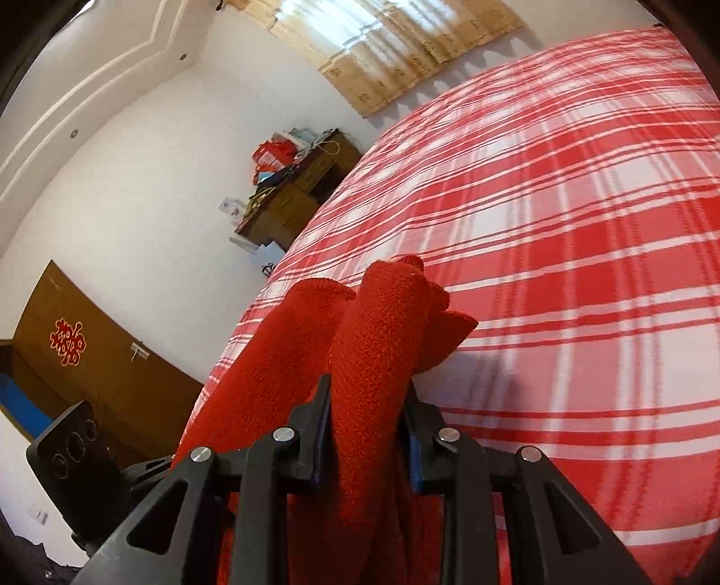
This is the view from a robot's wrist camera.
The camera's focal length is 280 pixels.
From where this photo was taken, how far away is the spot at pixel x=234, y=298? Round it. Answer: about 205cm
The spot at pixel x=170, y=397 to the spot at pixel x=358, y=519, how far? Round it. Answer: about 213cm
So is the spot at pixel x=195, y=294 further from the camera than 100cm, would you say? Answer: yes
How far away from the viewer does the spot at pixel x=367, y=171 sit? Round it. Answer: about 77cm
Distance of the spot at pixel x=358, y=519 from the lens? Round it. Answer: about 7cm
